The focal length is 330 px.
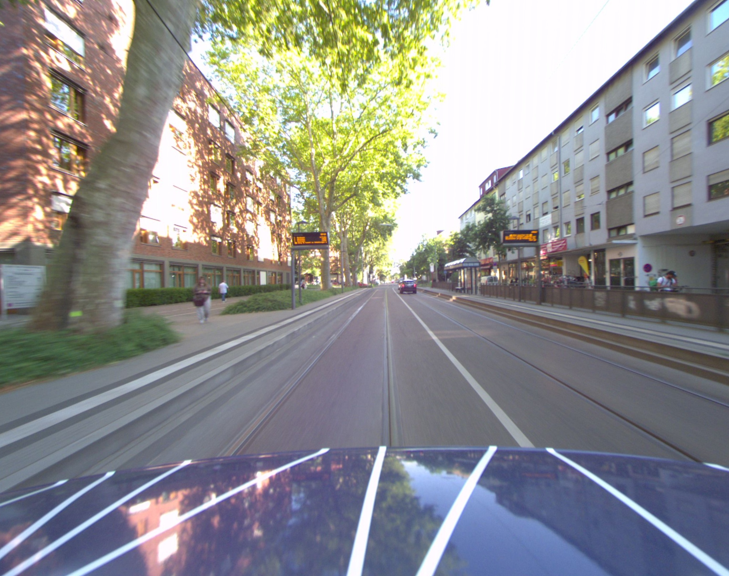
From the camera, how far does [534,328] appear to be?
9824mm

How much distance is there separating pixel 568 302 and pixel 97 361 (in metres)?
14.1

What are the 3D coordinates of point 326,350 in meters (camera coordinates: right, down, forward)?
(-0.92, 1.53, 8.09)

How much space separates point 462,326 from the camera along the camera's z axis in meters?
11.2

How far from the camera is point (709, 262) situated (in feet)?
64.1

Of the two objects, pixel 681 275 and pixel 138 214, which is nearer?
pixel 138 214

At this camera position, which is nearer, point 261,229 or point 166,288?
point 166,288

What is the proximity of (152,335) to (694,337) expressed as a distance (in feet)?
37.3

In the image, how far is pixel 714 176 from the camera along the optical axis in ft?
49.1

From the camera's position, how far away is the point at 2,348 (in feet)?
15.9

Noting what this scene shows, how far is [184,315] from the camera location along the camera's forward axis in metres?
17.0

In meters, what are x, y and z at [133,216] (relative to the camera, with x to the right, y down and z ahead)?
(-4.15, -1.29, 6.13)

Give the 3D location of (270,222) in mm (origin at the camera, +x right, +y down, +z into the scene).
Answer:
(-13369, -9418, 47683)

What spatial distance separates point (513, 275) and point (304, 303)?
106 feet

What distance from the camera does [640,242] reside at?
1985 cm

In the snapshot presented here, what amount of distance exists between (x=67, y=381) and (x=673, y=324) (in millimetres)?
12338

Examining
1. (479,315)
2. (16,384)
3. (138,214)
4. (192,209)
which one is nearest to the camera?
(16,384)

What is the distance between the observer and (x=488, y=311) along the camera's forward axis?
14365 millimetres

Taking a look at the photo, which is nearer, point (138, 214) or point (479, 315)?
point (138, 214)

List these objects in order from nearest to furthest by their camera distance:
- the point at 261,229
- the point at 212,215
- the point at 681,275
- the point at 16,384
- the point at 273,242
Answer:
the point at 16,384 < the point at 681,275 < the point at 212,215 < the point at 261,229 < the point at 273,242

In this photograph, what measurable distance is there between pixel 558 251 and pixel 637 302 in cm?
2076

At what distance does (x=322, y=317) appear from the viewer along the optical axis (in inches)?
480

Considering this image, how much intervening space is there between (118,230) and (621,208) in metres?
27.1
